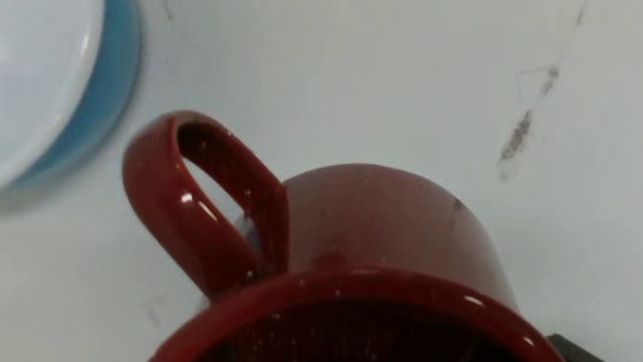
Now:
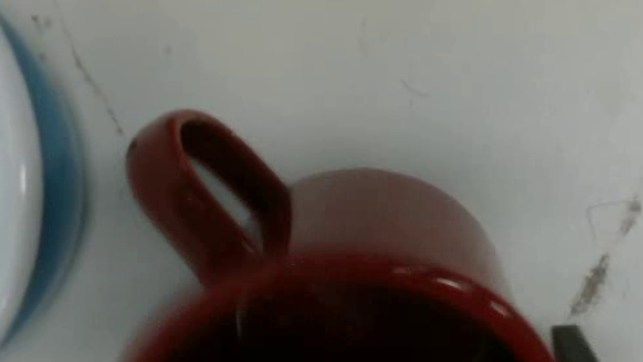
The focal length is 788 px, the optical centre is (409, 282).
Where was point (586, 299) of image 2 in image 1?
[513, 147]
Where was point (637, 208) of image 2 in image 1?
[555, 73]
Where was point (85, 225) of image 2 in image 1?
[142, 86]
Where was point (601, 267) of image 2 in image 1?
[526, 121]
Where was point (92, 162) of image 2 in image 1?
[149, 39]
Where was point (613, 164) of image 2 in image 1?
[536, 38]
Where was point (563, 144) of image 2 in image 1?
[497, 23]
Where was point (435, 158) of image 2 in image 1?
[400, 35]
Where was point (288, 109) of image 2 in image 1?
out of view
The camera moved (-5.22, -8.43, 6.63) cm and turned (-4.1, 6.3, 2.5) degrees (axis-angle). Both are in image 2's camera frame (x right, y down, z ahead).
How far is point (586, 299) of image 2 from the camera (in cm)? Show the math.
Same point in image 1: (513, 147)
Lens distortion: small
Without the rotation = (513, 147) rotated by (4.1, -6.3, -2.5) degrees = (419, 87)
Shift in y = 87 - 299 = -212 px
Pixels from centre = 87 - 282 = -195 px
Depth = (focal length * move down - pixels from centre * move ahead) / shift = (788 * (-8.43) - (-195) * 6.63) / (-212) = (-6642.84 - (-1292.85)) / (-212) = -5349.99 / (-212) = 25.2 cm
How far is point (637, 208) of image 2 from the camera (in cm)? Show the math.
Same point in image 1: (555, 73)
Lens distortion: small
Without the rotation = (555, 73) rotated by (4.1, -6.3, -2.5) degrees = (459, 10)
Shift in y = 10 - 208 = -198 px
Pixels from centre = 10 - 282 = -272 px
Depth = (focal length * move down - pixels from centre * move ahead) / shift = (788 * (-8.43) - (-272) * 6.63) / (-198) = (-6642.84 - (-1803.36)) / (-198) = -4839.48 / (-198) = 24.4 cm
